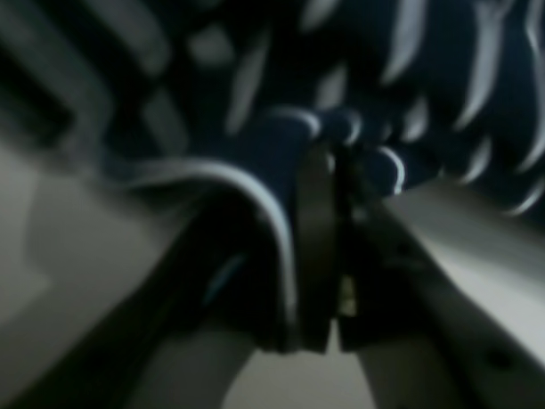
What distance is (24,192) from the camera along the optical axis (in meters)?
0.176

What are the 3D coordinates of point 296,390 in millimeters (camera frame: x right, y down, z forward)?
(9, 70, 182)

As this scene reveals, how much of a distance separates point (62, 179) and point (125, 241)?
0.031 m

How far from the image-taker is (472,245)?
18.6 centimetres

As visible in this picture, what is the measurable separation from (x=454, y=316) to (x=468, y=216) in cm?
13.0

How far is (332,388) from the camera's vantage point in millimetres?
183

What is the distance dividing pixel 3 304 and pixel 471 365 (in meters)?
0.166

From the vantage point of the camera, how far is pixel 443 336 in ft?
0.207

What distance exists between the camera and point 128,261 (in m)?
0.178

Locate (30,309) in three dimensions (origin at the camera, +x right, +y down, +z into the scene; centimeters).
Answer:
(-8.4, 3.7, 17.5)

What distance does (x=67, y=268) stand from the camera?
17.7cm

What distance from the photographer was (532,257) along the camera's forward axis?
18.9 centimetres

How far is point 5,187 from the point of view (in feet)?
0.578

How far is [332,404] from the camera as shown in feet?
0.600

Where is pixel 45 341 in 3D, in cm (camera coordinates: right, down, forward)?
(-7.9, 4.8, 17.5)
